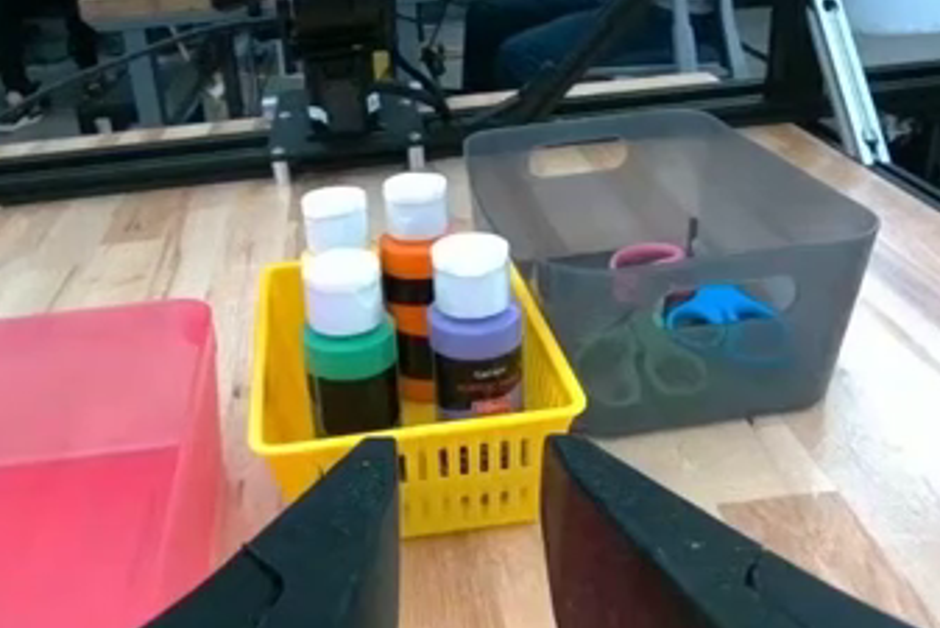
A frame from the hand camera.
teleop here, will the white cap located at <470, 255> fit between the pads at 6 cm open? yes
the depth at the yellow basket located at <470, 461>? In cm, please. approximately 31.2 cm
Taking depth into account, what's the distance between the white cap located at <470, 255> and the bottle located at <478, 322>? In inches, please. approximately 0.9 in
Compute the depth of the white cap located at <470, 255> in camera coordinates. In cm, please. approximately 31.1 cm
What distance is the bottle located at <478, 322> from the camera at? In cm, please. approximately 31.5 cm
